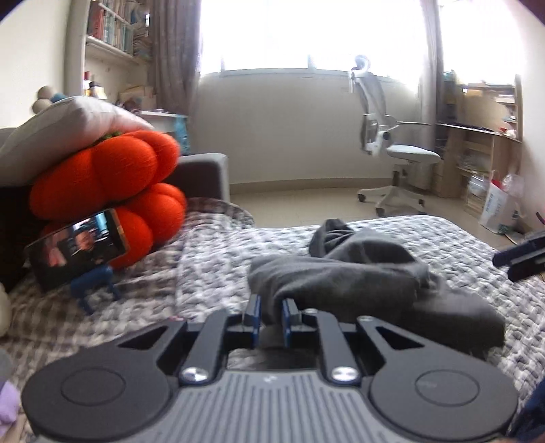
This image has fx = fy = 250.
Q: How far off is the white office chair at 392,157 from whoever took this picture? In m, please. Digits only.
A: 1.461
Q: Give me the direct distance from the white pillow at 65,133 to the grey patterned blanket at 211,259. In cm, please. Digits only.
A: 34.2
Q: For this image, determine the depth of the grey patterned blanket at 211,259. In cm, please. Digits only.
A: 40.4
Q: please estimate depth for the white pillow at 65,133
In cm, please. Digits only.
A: 29.2
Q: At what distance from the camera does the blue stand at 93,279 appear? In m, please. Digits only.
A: 0.299
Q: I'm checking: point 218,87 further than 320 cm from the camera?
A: No
